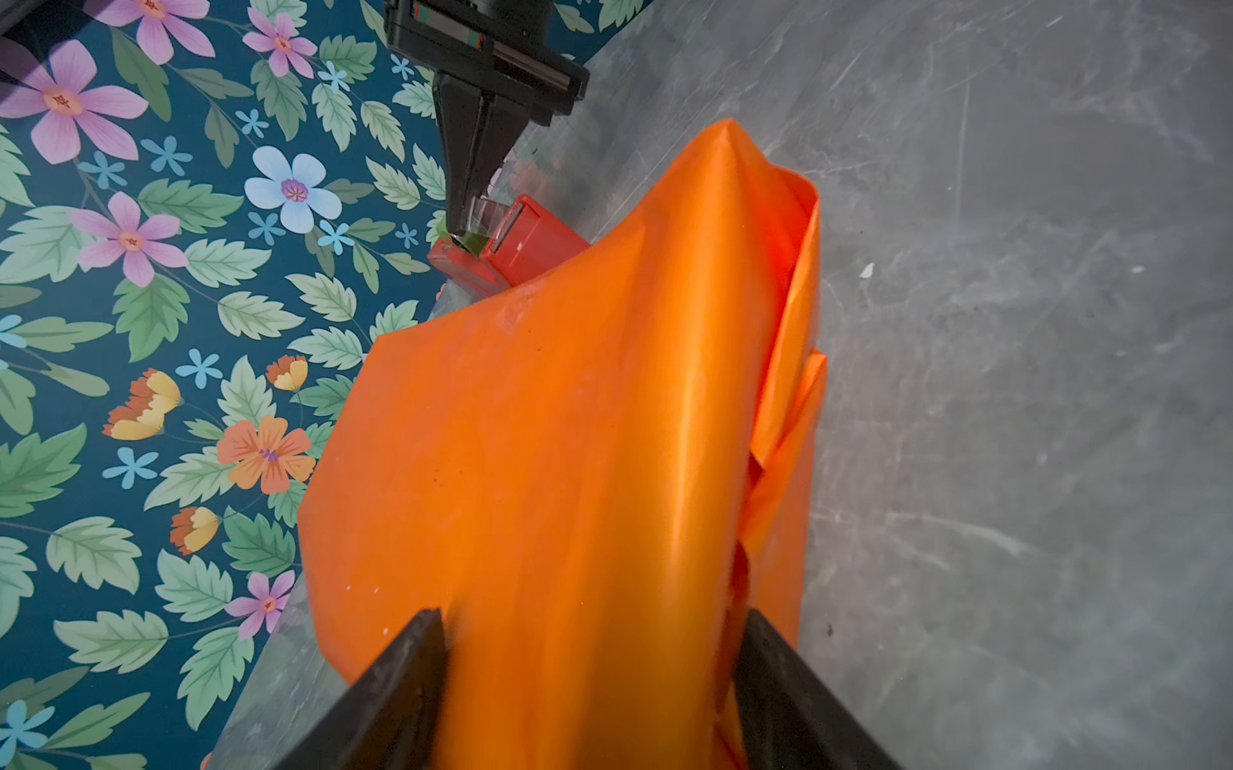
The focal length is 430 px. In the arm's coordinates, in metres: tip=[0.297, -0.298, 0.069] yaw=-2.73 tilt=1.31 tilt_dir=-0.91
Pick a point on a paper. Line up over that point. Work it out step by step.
Paper: pixel (567, 434)
Where the gripper would land: (588, 640)
Offset right in the image ≈ 0.012 m (as if seen from straight overhead; perspective puts the point's pixel left of the landing spot)
Offset up in the image ≈ 0.036 m
Image right, in the arm's axes = (cos(yaw), sin(yaw)) = (cos(-2.73), sin(-2.73)) = (-0.916, -0.400)
Image up, in the arm's axes = (-sin(yaw), cos(yaw)) = (0.400, -0.916)
Move = offset right × image right + offset up × image up = 0.012 × (-0.916, -0.400) + 0.036 × (0.400, -0.916) = (0.003, -0.038) m
New position = tip + move = (0.297, -0.298) + (0.003, -0.038) = (0.300, -0.336) m
Length of the move = √(0.003² + (-0.038)²) = 0.038 m
Lined up before the move (within 0.02 m)? 0.038 ≥ 0.02, so no
